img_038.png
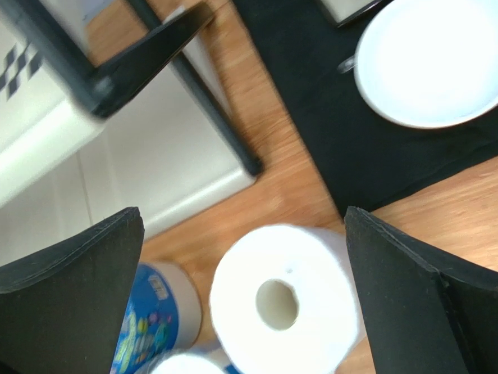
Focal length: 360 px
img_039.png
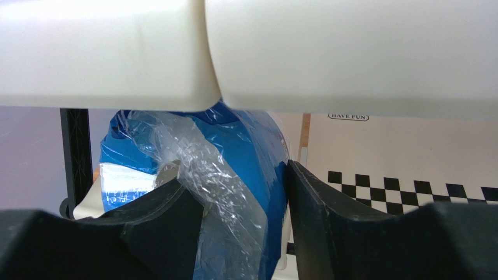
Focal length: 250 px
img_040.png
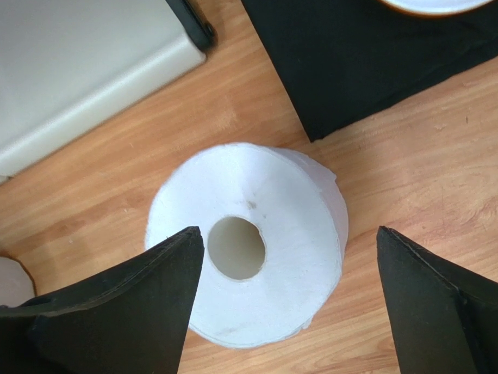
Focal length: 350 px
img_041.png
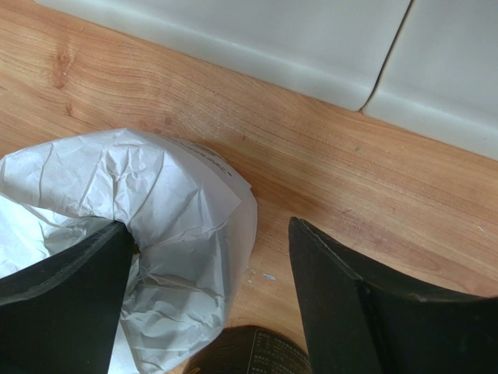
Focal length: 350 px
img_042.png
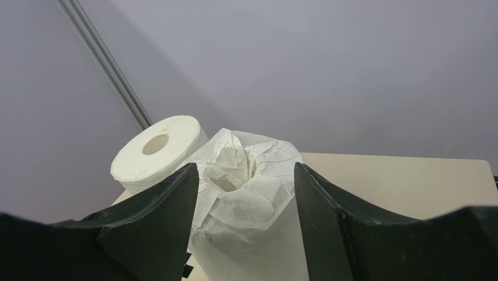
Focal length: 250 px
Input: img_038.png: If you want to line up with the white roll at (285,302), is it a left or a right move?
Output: Right
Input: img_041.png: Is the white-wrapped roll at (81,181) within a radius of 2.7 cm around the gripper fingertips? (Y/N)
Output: N
